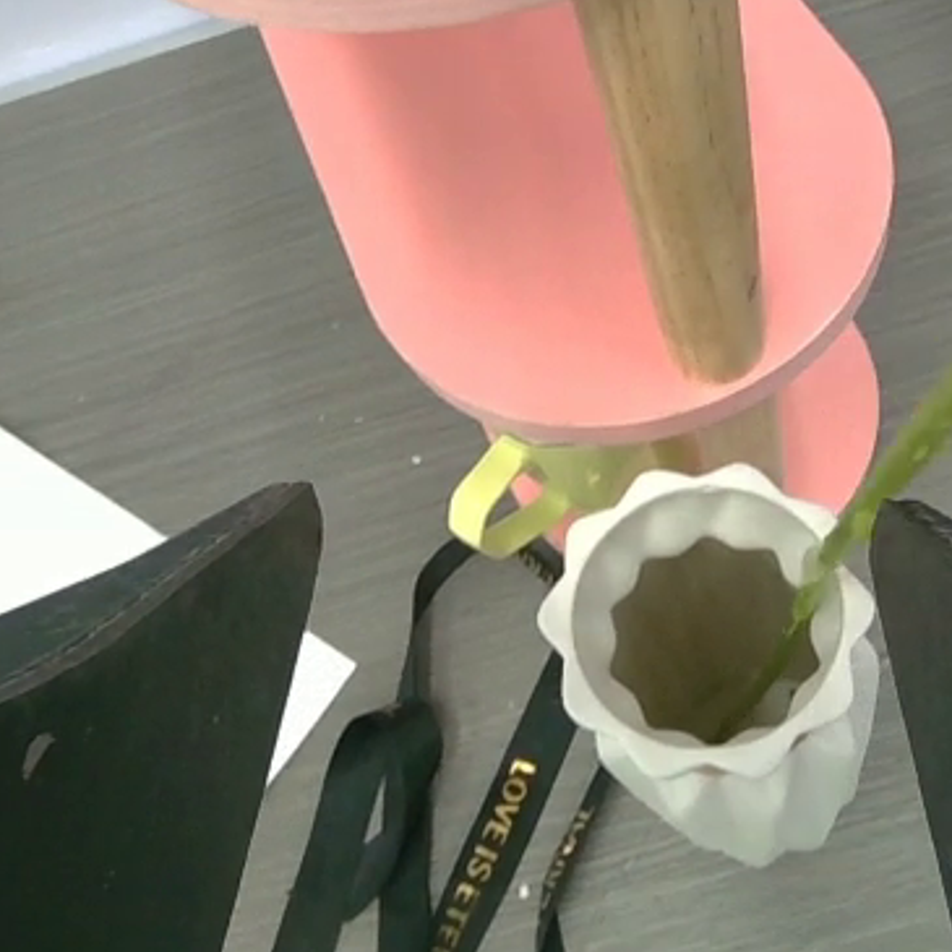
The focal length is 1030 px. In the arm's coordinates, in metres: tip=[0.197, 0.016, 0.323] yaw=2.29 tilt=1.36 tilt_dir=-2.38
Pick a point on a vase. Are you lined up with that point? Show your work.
Vase: pixel (666, 614)
Where the gripper would land, going straight down: (752, 788)
Error right in the image ≈ -0.004 m
Error up in the image ≈ 0.017 m
Image right, in the arm's axes = (cos(yaw), sin(yaw)) = (cos(2.29), sin(2.29)) = (-0.659, 0.752)
Image up, in the arm's axes = (-sin(yaw), cos(yaw)) = (-0.752, -0.659)
Move = error right * image right + error up * image up = -0.004 * (-0.659, 0.752) + 0.017 * (-0.752, -0.659) = (-0.010, -0.014) m
New position = tip + move = (0.197, 0.016) + (-0.010, -0.014) = (0.187, 0.002) m
Length of the move = sqrt((-0.010)^2 + (-0.014)^2) = 0.017 m
Lined up (within 0.02 m)? 0.017 < 0.02, so yes
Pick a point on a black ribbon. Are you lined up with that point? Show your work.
Black ribbon: pixel (387, 749)
Where the gripper would land, going straight down: (752, 788)
Error right in the image ≈ -0.155 m
Error up in the image ≈ 0.016 m
Image right, in the arm's axes = (cos(yaw), sin(yaw)) = (cos(2.29), sin(2.29)) = (-0.659, 0.752)
Image up, in the arm's axes = (-sin(yaw), cos(yaw)) = (-0.752, -0.659)
Move = error right * image right + error up * image up = -0.155 * (-0.659, 0.752) + 0.016 * (-0.752, -0.659) = (0.090, -0.127) m
New position = tip + move = (0.197, 0.016) + (0.090, -0.127) = (0.287, -0.111) m
Length of the move = sqrt(0.090^2 + (-0.127)^2) = 0.156 m
Lined up (within 0.02 m)? 0.156 >= 0.02, so no
